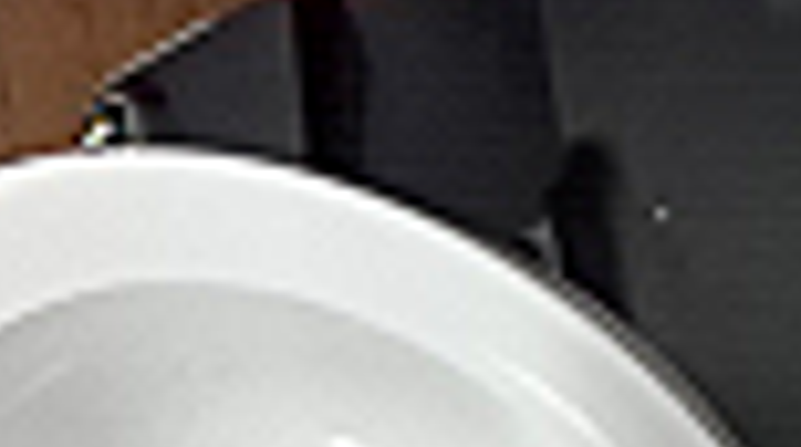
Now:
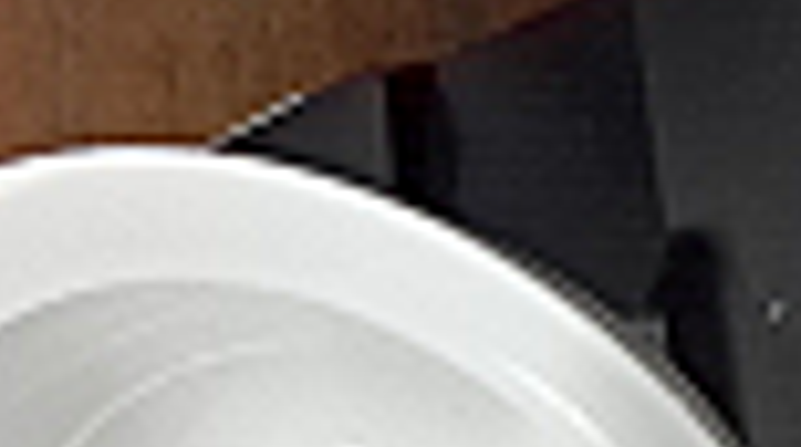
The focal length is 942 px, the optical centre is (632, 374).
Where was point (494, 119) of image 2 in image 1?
[401, 43]
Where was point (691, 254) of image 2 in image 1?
[583, 164]
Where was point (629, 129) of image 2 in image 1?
[528, 49]
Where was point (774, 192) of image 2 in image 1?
[660, 103]
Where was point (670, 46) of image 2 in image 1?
out of view
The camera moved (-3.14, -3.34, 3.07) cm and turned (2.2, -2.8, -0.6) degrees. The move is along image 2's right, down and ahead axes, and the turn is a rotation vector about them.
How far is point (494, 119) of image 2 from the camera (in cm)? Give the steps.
In image 1: (401, 43)
Lens distortion: small
Without the rotation = (401, 43) rotated by (-2.2, 2.8, 0.6) degrees = (455, 84)
Shift in x = 455 − 494 = -39 px
Pixels from centre = 455 − 632 = -177 px
Depth = (focal length × move right − pixels from centre × move ahead) ÷ shift = (942 × (-3.14) − (-177) × 3.07) ÷ (-39) = (-2957.88 − (-543.39)) ÷ (-39) = -2414.49 ÷ (-39) = 61.9 cm
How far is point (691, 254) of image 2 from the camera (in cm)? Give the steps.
In image 1: (583, 164)
Lens distortion: small
Without the rotation = (583, 164) rotated by (-2.2, 2.8, 0.6) degrees = (631, 202)
Shift in x = 631 − 691 = -60 px
Pixels from centre = 631 − 632 = -1 px
Depth = (focal length × move right − pixels from centre × move ahead) ÷ shift = (942 × (-3.14) − (-1) × 3.07) ÷ (-60) = (-2957.88 − (-3.07)) ÷ (-60) = -2954.81 ÷ (-60) = 49.2 cm
